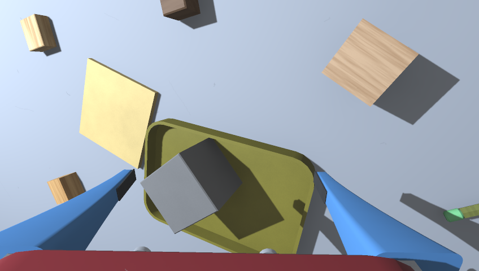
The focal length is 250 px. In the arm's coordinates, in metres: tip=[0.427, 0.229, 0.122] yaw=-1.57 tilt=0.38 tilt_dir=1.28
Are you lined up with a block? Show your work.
Block: at (65, 187)
Spot straight below the gripper: (265, 137)
Gap right in the picture ≈ -0.239 m
Gap up in the picture ≈ -0.085 m
Picture right, in the arm's axes = (cos(yaw), sin(yaw)) = (cos(-1.57), sin(-1.57)) = (0.001, -1.000)
Picture up, in the arm's axes = (-sin(yaw), cos(yaw)) = (1.000, 0.001)
Move = gap right × picture right + gap up × picture up = -0.239 × (0.001, -1.000) + (-0.085) × (1.000, 0.001) = (-0.085, 0.239) m
New position = tip + move = (0.427, 0.229) + (-0.085, 0.239) = (0.342, 0.468) m
Distance to move = √((-0.085)² + 0.239²) = 0.254 m
Lined up (within 0.02 m)? 0.254 ≥ 0.02, so no
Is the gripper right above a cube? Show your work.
Cube: at (192, 185)
Spot straight below the gripper: (265, 137)
Gap right in the picture ≈ -0.039 m
Gap up in the picture ≈ -0.027 m
Picture right, in the arm's axes = (cos(yaw), sin(yaw)) = (cos(-1.57), sin(-1.57)) = (0.001, -1.000)
Picture up, in the arm's axes = (-sin(yaw), cos(yaw)) = (1.000, 0.001)
Move = gap right × picture right + gap up × picture up = -0.039 × (0.001, -1.000) + (-0.027) × (1.000, 0.001) = (-0.027, 0.039) m
New position = tip + move = (0.427, 0.229) + (-0.027, 0.039) = (0.400, 0.268) m
Distance to move = √((-0.027)² + 0.039²) = 0.047 m
Lined up (within 0.02 m)? 0.047 ≥ 0.02, so no
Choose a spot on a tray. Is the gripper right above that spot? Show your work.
Tray: at (256, 199)
Spot straight below the gripper: (265, 137)
Gap right in the picture ≈ -0.005 m
Gap up in the picture ≈ -0.057 m
Picture right, in the arm's axes = (cos(yaw), sin(yaw)) = (cos(-1.57), sin(-1.57)) = (0.001, -1.000)
Picture up, in the arm's axes = (-sin(yaw), cos(yaw)) = (1.000, 0.001)
Move = gap right × picture right + gap up × picture up = -0.005 × (0.001, -1.000) + (-0.057) × (1.000, 0.001) = (-0.057, 0.005) m
New position = tip + move = (0.427, 0.229) + (-0.057, 0.005) = (0.370, 0.234) m
Distance to move = √((-0.057)² + 0.005²) = 0.057 m
Lined up (within 0.02 m)? 0.057 ≥ 0.02, so no
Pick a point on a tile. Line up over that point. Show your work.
Tile: at (116, 112)
Spot straight below the gripper: (265, 137)
Gap right in the picture ≈ -0.157 m
Gap up in the picture ≈ 0.010 m
Picture right, in the arm's axes = (cos(yaw), sin(yaw)) = (cos(-1.57), sin(-1.57)) = (0.001, -1.000)
Picture up, in the arm's axes = (-sin(yaw), cos(yaw)) = (1.000, 0.001)
Move = gap right × picture right + gap up × picture up = -0.157 × (0.001, -1.000) + 0.010 × (1.000, 0.001) = (0.010, 0.157) m
New position = tip + move = (0.427, 0.229) + (0.010, 0.157) = (0.437, 0.386) m
Distance to move = √(0.010² + 0.157²) = 0.157 m
Lined up already (within 0.02 m)? 0.157 ≥ 0.02, so no
